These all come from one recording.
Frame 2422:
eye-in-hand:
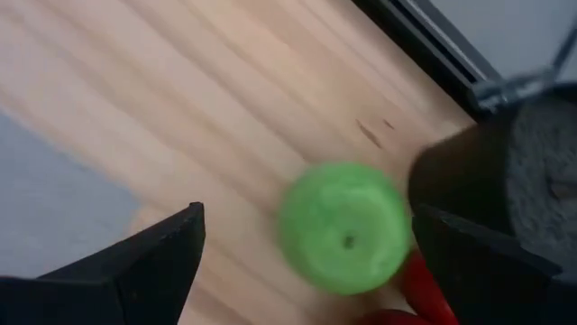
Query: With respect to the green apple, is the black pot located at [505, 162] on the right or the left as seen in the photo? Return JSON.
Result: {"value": "right"}
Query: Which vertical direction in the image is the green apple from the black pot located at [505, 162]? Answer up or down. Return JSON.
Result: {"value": "down"}
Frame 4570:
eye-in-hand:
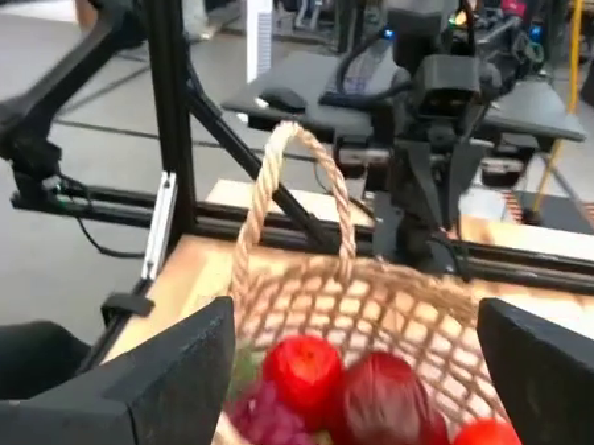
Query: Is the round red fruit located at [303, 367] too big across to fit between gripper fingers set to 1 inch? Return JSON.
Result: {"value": true}
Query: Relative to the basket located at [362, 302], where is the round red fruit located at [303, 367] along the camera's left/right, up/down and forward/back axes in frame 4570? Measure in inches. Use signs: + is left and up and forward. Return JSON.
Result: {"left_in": 2.0, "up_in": -1.8, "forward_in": -2.0}
